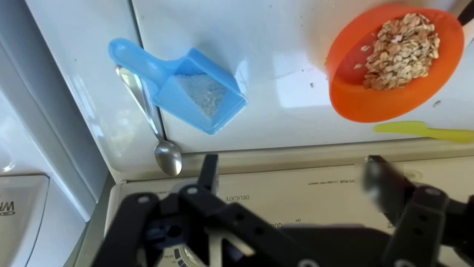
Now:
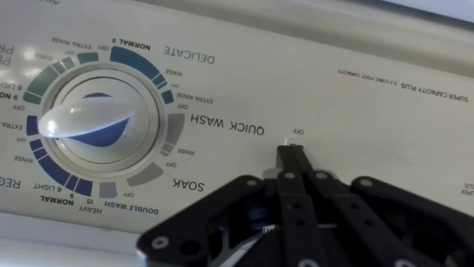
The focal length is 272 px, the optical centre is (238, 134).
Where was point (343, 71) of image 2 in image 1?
[311, 183]
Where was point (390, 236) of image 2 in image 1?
on the gripper
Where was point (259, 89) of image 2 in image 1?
[274, 204]
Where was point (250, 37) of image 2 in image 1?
[262, 180]
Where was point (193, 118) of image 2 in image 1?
hidden
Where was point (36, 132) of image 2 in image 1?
[179, 256]
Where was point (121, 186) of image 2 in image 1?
out of view
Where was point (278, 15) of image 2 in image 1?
[271, 161]
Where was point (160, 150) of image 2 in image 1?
hidden
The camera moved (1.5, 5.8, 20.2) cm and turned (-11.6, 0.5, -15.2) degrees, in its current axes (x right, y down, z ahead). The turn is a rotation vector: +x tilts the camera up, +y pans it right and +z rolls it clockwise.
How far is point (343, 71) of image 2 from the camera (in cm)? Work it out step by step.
Match in image 1: (311, 183)
Lens distortion: small
Without the rotation = (311, 183) rotated by (11.6, -0.5, 15.2) degrees = (299, 145)
Shift in y = 145 - 71 = 74 px
Pixels from centre = 145 - 134 = 11 px
Depth = (focal length · move down - pixels from centre · move ahead) / shift = (272 · 5.8 - 11 · 20.2) / 74 = (1577.6 - 222.2) / 74 = 1355.4 / 74 = 18.3 cm
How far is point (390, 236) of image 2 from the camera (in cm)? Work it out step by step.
Match in image 1: it moves with the camera, so can't triangulate
Depth ≈ 7.9 cm
